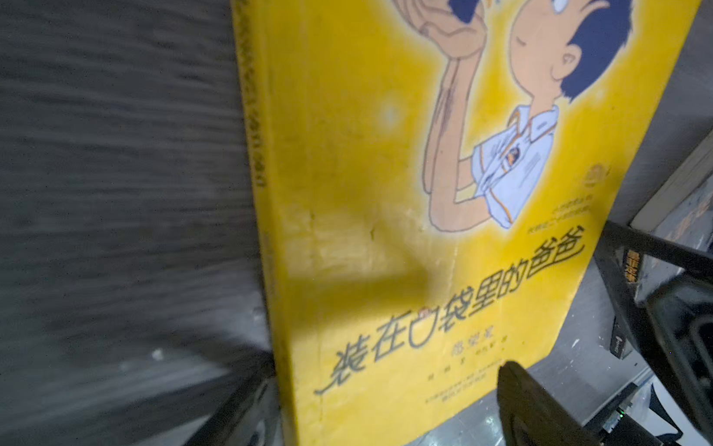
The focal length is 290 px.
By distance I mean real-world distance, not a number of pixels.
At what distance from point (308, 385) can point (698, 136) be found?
345 mm

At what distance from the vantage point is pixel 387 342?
0.315ft

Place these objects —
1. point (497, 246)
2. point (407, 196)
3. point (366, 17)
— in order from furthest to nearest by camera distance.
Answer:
point (497, 246) → point (407, 196) → point (366, 17)

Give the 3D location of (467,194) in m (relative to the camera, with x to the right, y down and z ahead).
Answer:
(0.034, -0.008, 0.085)

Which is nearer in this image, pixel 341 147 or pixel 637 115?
pixel 341 147

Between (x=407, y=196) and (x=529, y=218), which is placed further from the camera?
(x=529, y=218)

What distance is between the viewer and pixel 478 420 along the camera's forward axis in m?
0.20

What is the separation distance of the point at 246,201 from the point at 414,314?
6.1 centimetres

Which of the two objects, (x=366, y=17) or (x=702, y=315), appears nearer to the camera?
(x=366, y=17)

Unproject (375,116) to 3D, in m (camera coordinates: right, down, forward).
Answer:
(0.005, -0.022, 0.064)

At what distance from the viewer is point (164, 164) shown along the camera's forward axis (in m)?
0.07

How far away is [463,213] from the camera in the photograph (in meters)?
0.09

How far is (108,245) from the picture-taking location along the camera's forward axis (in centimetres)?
6.8

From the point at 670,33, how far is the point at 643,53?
0.049 feet

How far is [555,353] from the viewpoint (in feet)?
0.76

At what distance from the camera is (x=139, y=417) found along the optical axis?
0.283 ft

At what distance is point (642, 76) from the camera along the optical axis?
0.315 feet

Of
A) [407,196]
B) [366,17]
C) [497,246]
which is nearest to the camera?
[366,17]

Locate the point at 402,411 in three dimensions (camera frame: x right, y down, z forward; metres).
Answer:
(0.019, 0.070, 0.117)

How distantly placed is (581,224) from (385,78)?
0.382 ft

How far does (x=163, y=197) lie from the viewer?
0.224 feet

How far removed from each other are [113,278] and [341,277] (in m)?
0.05
